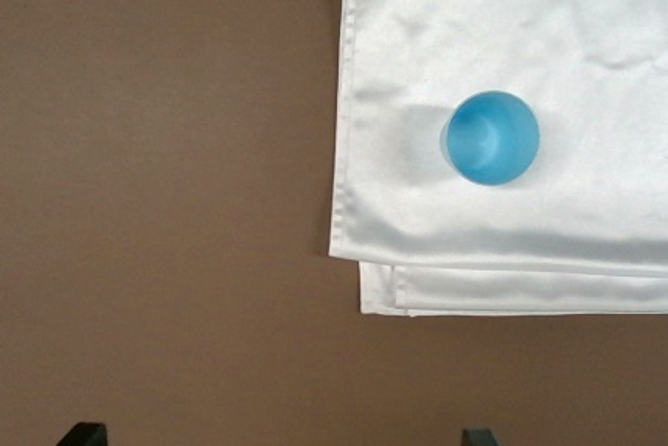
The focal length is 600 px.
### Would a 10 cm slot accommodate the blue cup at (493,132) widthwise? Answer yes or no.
Yes.

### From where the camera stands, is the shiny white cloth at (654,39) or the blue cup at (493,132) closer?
blue cup

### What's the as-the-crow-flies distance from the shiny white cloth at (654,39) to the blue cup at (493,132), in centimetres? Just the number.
21.0

